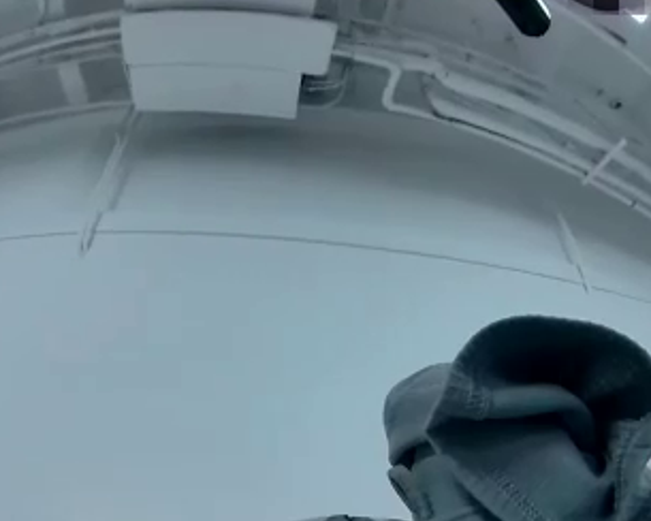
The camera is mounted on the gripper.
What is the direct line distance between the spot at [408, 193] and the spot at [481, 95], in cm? Close to 65.5 centimeters.
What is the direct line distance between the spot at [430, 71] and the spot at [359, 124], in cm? Close to 76.4 centimeters.
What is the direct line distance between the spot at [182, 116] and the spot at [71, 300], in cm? Close to 145.1 centimeters.
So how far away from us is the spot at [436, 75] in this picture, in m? It's 1.572 meters away.
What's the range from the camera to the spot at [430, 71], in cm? Estimated at 160.5 centimeters.
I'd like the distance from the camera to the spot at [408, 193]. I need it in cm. Somewhere near 188.7 centimeters.
